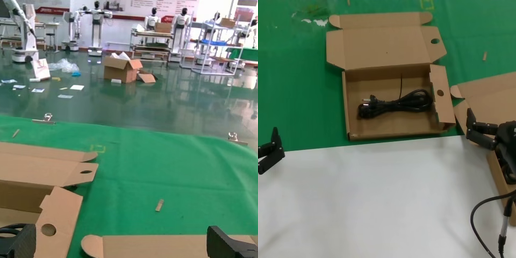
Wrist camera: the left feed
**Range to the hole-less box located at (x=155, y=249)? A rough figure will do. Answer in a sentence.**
From the viewpoint of this photo, the hole-less box located at (x=155, y=249) is 0.4 metres away.

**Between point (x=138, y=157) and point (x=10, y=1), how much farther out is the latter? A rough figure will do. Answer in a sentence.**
The distance from the camera to point (x=10, y=1) minus the distance to point (x=138, y=157) comes out to 3.2 metres.

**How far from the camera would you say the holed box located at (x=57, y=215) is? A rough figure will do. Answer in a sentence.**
Along the camera's viewing axis, the holed box located at (x=57, y=215) is 0.3 metres out.

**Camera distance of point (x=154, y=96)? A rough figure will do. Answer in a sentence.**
In camera coordinates, point (x=154, y=96) has a depth of 3.6 metres.

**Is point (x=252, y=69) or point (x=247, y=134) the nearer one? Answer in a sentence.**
Of point (x=252, y=69) and point (x=247, y=134), the camera is closer to point (x=247, y=134).

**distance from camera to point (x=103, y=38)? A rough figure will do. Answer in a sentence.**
The range from the camera to point (x=103, y=38) is 5.5 metres.

